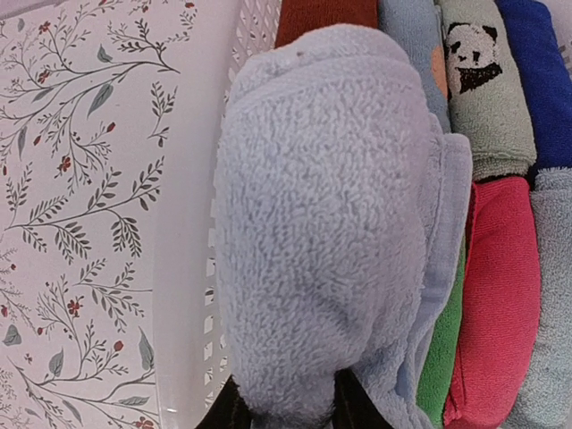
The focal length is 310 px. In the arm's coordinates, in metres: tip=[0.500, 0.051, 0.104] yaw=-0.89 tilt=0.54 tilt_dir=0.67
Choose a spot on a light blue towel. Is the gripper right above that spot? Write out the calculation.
Light blue towel: at (332, 223)
Spot straight below the gripper: (291, 368)
Gap right in the picture ≈ 0.009 m
Gap up in the picture ≈ 0.046 m
Picture right, in the arm's axes = (cos(yaw), sin(yaw)) = (cos(-0.89), sin(-0.89)) = (0.629, -0.777)
Picture up, in the arm's axes = (-sin(yaw), cos(yaw)) = (0.777, 0.629)
Move = gap right × picture right + gap up × picture up = 0.009 × (0.629, -0.777) + 0.046 × (0.777, 0.629) = (0.041, 0.022) m
Goal = tip + move = (0.500, 0.051) + (0.041, 0.022) = (0.541, 0.073) m
Distance to move = √(0.041² + 0.022²) = 0.047 m
Lined up (within 0.02 m)? 0.047 ≥ 0.02, so no
